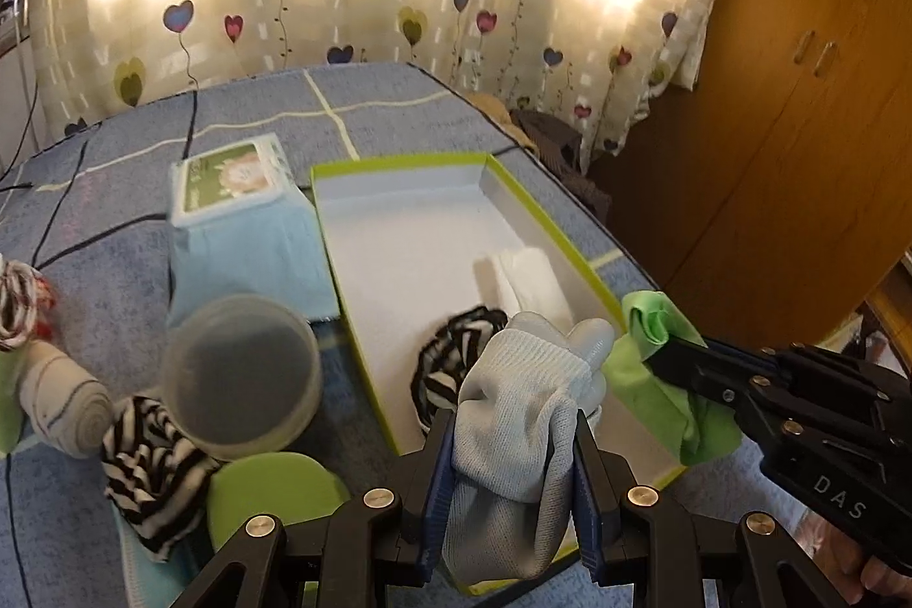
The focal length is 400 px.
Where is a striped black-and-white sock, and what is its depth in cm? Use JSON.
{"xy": [453, 359], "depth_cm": 19.4}
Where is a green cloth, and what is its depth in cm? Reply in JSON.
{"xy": [664, 398], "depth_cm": 15.7}
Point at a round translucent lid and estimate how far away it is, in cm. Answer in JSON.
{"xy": [239, 372], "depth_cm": 12.7}
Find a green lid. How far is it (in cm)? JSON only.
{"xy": [275, 501], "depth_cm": 10.2}
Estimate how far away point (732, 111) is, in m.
0.73
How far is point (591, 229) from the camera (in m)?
0.33
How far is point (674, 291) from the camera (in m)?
1.03
